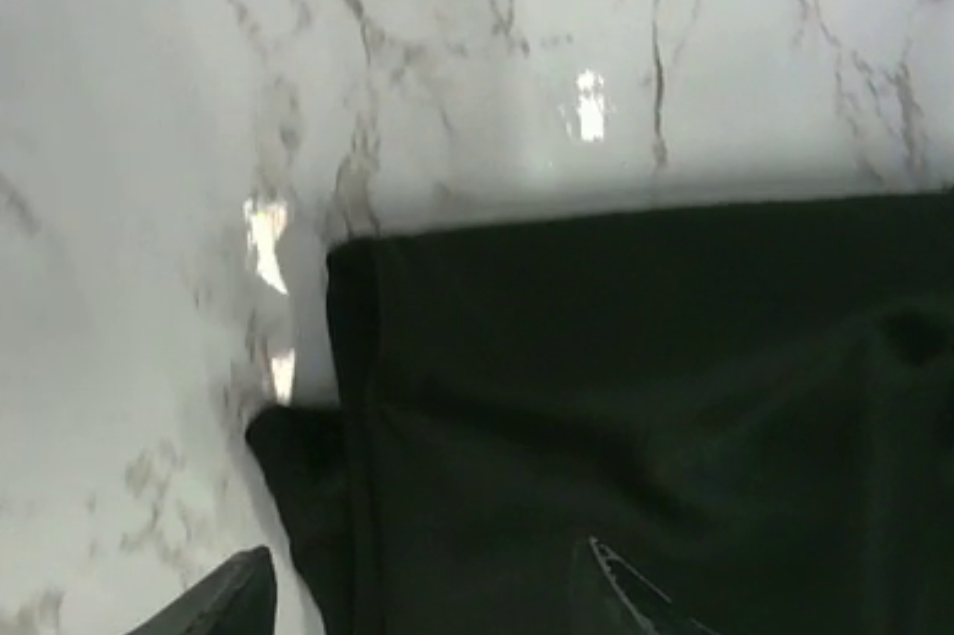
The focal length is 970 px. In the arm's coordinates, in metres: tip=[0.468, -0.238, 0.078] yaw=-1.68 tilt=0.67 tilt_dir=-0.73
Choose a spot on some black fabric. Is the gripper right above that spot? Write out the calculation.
Black fabric: at (776, 398)
Where the gripper would land: (320, 469)
Error right in the image: about 0.101 m
Error up in the image: about 0.005 m
Image right, in the arm's axes = (cos(yaw), sin(yaw)) = (cos(-1.68), sin(-1.68)) = (-0.109, -0.994)
Image up, in the arm's axes = (-sin(yaw), cos(yaw)) = (0.994, -0.109)
Move = error right * image right + error up * image up = 0.101 * (-0.109, -0.994) + 0.005 * (0.994, -0.109) = (-0.006, -0.101) m
Target = tip + move = (0.468, -0.238) + (-0.006, -0.101) = (0.462, -0.339) m
Distance to move = sqrt((-0.006)^2 + (-0.101)^2) = 0.101 m
Lined up (within 0.02 m)? 0.101 >= 0.02, so no
